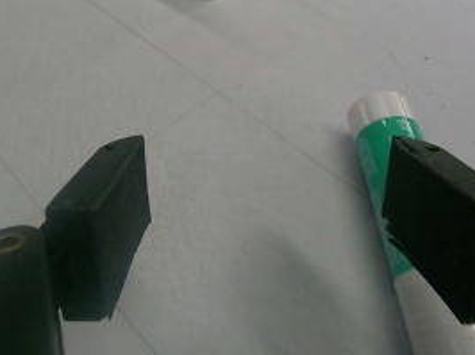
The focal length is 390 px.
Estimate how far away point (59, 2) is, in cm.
23.4
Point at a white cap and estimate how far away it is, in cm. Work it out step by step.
Pixel: (383, 104)
Edge pixels: (349, 119), (405, 100)
Size in the image = √((405 − 349)² + (119 − 100)²) = 59 px
True size ≈ 2.3 cm
Distance = focal length × true size ÷ size in the image = 390 × 2.3 ÷ 59 = 15.2 cm
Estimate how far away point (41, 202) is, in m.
0.15
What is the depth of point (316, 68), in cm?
20.2
